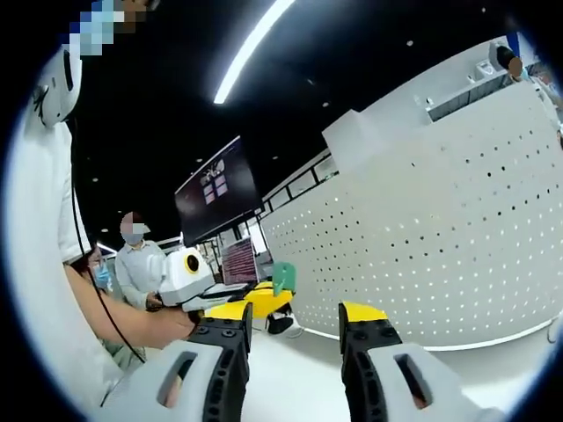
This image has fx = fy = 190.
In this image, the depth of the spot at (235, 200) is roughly 742 mm.
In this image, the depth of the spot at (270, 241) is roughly 538 mm.
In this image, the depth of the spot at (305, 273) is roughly 443 mm.
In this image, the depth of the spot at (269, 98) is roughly 2149 mm.
